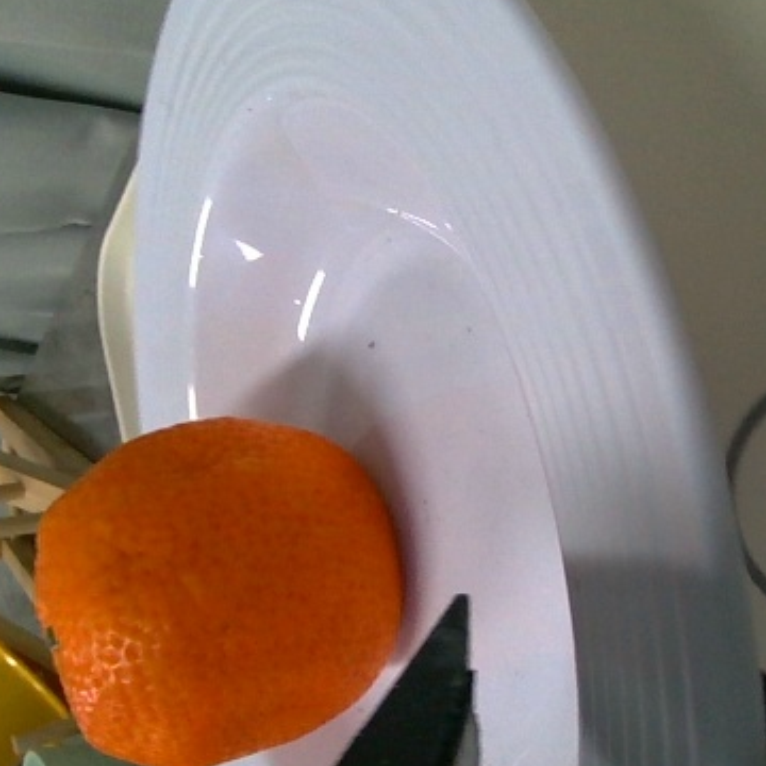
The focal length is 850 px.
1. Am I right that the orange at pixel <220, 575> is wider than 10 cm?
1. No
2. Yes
1.
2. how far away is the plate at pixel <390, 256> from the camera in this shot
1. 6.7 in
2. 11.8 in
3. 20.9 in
1.
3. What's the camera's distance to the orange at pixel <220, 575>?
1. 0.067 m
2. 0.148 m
2.
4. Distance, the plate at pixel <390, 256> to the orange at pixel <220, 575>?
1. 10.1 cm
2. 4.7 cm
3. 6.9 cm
3.
